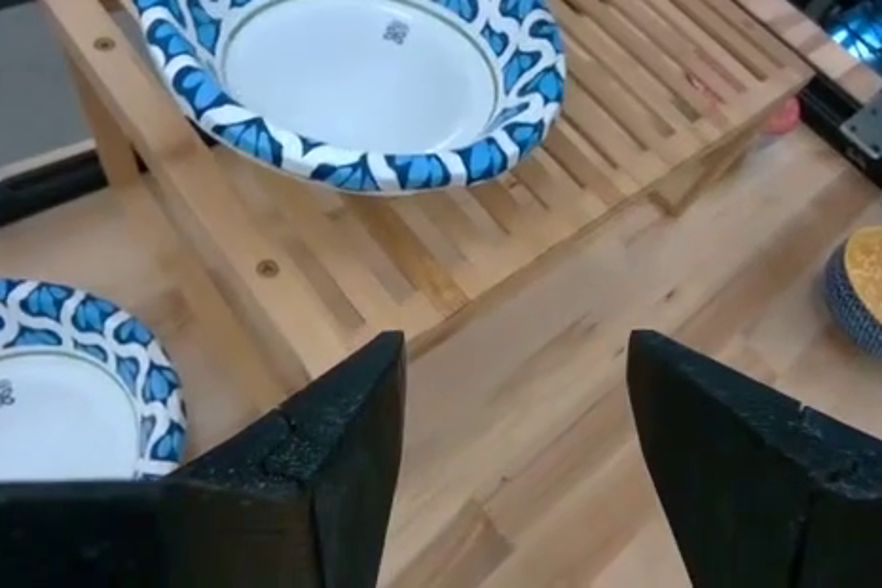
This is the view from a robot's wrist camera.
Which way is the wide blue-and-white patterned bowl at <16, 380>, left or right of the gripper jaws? Left
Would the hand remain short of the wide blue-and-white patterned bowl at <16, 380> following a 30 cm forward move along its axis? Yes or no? No
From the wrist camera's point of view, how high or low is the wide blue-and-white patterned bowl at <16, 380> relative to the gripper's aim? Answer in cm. 13.1 cm down
